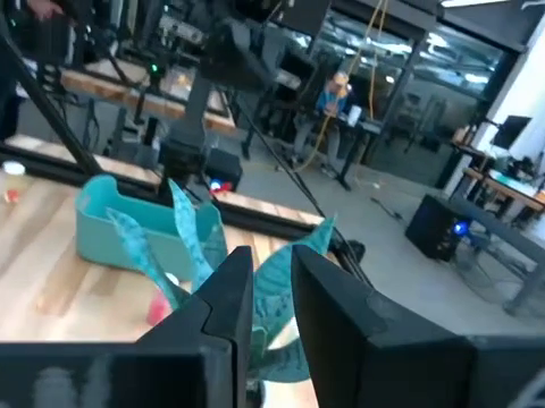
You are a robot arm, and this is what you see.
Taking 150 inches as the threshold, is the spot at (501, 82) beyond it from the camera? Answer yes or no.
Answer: yes
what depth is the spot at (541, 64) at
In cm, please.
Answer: 490
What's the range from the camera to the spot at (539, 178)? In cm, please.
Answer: 358
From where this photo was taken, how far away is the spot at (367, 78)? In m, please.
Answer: 5.00
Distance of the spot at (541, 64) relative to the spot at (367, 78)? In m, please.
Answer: 2.12
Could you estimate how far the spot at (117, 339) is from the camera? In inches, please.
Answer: 16
